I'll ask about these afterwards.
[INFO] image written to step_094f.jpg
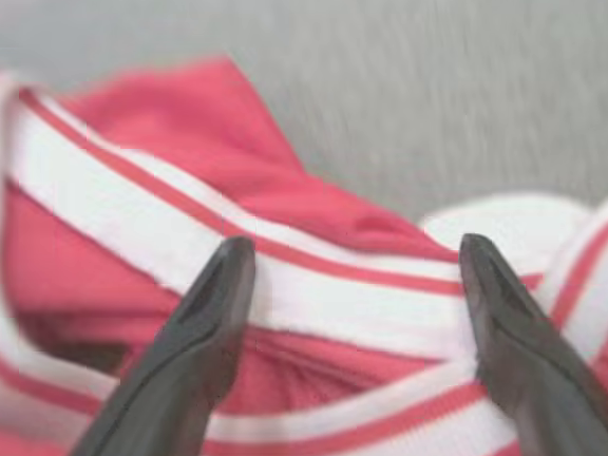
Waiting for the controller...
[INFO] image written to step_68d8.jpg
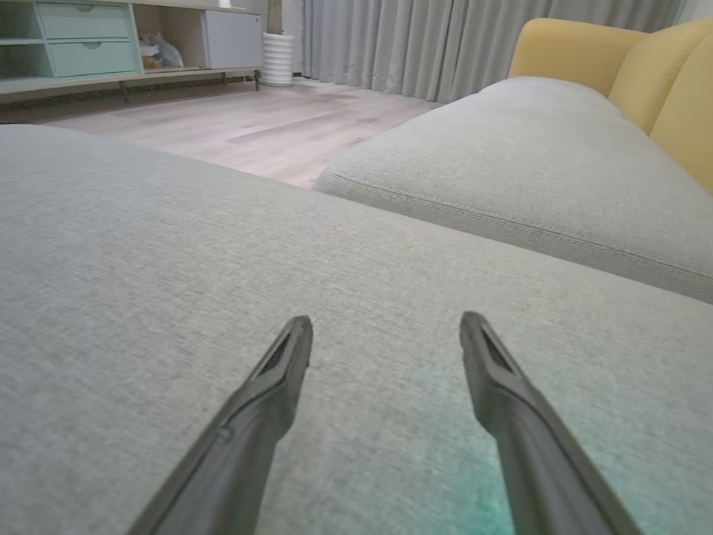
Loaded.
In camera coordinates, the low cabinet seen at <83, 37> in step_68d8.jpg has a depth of 180.3cm.
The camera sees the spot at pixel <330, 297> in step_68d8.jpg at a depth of 16.1cm.
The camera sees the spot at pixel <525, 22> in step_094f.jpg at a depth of 16.9cm.
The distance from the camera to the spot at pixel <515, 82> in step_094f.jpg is 15.2cm.
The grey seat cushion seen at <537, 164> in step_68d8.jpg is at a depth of 46.7cm.
